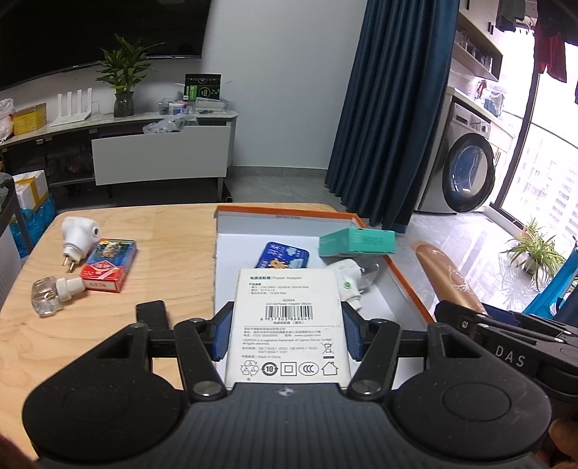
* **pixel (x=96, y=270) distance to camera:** 10.9 inches.
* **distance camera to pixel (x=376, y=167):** 51.1 inches.
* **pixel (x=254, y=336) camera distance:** 4.9 inches.
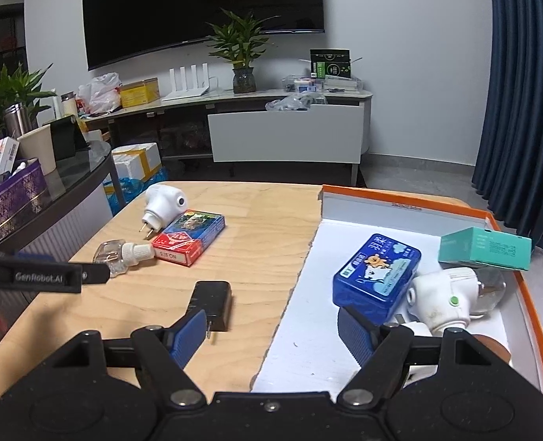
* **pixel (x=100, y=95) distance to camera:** 50.1 inches.
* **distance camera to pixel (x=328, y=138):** 43.2 inches.
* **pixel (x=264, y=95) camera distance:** 46.0 inches.
